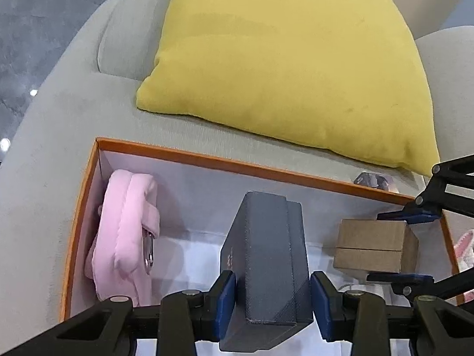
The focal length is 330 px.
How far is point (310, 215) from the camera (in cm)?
28.3
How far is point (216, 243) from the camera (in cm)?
29.0
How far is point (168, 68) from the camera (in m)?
0.343
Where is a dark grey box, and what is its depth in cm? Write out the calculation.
Pixel: (264, 251)
Endpoints: (233, 271), (308, 272)
Size in the image = √((308 − 233)² + (272 − 271)²) = 75 px
Actual size ≈ 3.4 cm
Depth = focal length × actual size ÷ size in the image = 330 × 3.4 ÷ 75 = 15.0 cm
